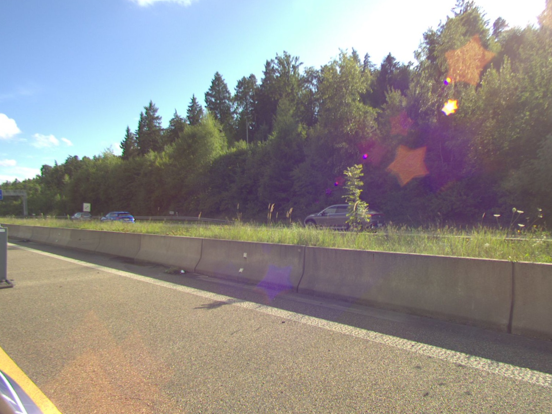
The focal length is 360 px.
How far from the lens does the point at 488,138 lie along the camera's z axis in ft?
77.1

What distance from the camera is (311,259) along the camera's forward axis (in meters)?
6.72

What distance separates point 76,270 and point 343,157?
24.4 metres

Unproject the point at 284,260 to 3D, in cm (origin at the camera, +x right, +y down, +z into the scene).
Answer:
(18, 103, 720)

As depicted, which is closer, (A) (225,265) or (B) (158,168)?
(A) (225,265)

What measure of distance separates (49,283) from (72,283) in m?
0.54

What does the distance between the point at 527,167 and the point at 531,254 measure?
73.3ft

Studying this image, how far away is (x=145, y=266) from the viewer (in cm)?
1101

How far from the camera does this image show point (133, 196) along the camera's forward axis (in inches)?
2513

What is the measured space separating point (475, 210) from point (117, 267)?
22.8m

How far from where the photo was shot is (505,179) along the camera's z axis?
23926mm

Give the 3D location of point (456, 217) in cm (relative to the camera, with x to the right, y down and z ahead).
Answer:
(1298, 73, 2542)

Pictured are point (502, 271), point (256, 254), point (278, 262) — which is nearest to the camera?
point (502, 271)

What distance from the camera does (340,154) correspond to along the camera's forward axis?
32068 millimetres

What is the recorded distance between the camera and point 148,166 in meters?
57.2

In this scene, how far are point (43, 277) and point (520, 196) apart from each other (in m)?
24.2

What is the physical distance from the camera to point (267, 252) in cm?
757

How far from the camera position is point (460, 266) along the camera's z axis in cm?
479

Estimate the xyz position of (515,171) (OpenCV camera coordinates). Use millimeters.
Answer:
(16023, -2316, 23396)

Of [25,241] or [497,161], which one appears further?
[497,161]

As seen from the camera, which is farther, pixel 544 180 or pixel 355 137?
pixel 355 137

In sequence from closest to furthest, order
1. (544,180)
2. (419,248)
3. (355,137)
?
(419,248), (544,180), (355,137)

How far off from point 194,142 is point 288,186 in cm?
1839
